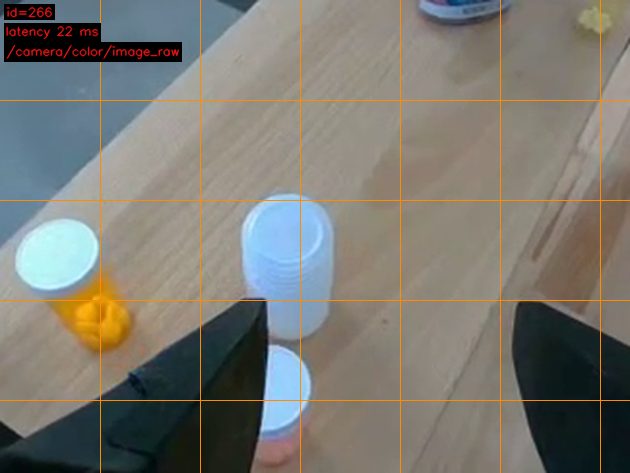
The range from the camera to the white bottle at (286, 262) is 20.9 cm.
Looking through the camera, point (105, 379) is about 25.0 cm away.
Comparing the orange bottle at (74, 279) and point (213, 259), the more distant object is point (213, 259).
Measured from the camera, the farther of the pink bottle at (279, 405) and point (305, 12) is point (305, 12).
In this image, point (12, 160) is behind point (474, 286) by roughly 122.2 cm.
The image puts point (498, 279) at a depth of 27.3 cm.
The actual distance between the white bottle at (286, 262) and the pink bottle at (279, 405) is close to 4.8 cm.
